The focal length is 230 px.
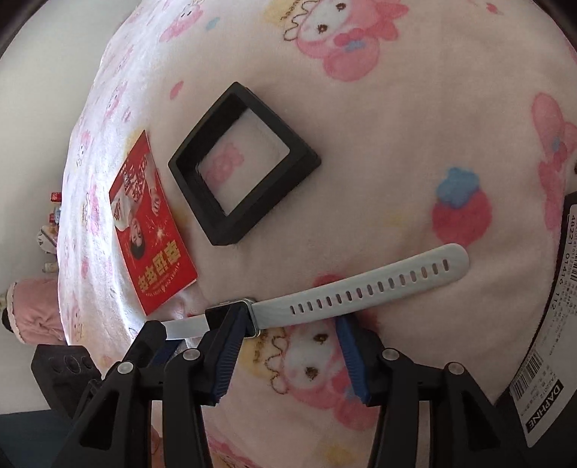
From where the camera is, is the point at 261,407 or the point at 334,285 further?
the point at 261,407

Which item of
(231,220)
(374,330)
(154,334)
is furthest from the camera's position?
(154,334)

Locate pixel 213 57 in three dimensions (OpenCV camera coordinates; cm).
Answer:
(-5.5, -13.3, 13.0)

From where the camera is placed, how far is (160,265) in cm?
15.0

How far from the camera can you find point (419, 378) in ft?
0.20

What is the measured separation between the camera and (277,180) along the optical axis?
10.1cm

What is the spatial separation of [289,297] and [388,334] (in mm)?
48

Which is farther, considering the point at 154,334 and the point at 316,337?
the point at 154,334

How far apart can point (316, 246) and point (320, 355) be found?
0.172 ft

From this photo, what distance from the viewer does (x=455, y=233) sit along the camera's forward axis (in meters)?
0.07

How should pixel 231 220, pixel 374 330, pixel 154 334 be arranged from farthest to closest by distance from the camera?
1. pixel 154 334
2. pixel 231 220
3. pixel 374 330

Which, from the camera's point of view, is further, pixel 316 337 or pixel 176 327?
pixel 176 327

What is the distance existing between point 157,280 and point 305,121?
0.485 feet

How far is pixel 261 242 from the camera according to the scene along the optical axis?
118mm

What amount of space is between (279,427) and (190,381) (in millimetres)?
93

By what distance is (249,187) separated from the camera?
120mm

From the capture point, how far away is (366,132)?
90 millimetres

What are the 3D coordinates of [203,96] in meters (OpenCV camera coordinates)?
(-0.057, -0.095, 0.132)

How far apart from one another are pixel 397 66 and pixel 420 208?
6.9cm

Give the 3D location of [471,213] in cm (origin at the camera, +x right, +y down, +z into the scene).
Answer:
(7.0, -0.9, 6.9)

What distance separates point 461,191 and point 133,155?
0.24 meters

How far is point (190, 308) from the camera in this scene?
14.3 cm

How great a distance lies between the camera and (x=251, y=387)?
0.12 meters
